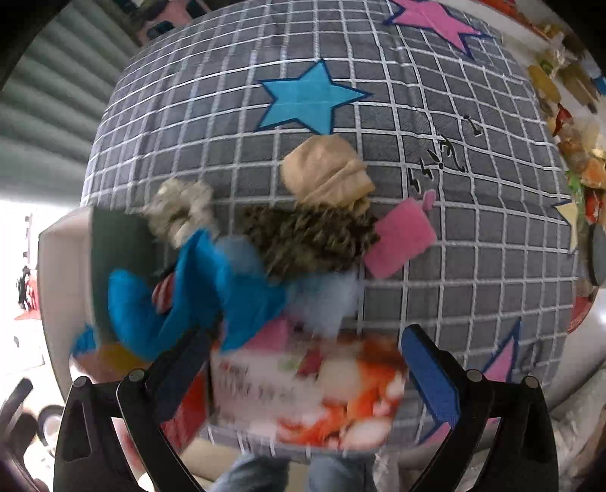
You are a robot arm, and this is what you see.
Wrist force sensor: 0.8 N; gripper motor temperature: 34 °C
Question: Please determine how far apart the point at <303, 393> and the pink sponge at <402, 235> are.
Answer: Measured in 3D, the distance from the point at <303, 393> to the pink sponge at <402, 235> is 15.1 centimeters.

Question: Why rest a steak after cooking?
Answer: Resting lets the juices settle back through the meat so fewer run out when it is cut.

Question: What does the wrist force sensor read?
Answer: The wrist force sensor reads 0.8 N.

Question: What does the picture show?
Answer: A two-fingered gripper is over a grey checked cloth with stars, on which there are scrunched fabric items, a pink block and a printed package.

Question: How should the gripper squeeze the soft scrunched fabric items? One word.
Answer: Gently

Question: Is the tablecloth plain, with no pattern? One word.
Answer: No

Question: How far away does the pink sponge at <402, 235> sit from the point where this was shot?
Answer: The distance between the lens and the pink sponge at <402, 235> is 18.8 centimeters.

